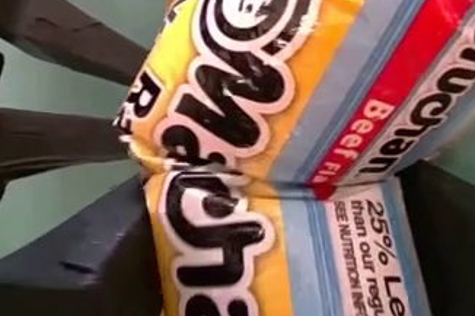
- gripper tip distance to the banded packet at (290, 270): 4 centimeters
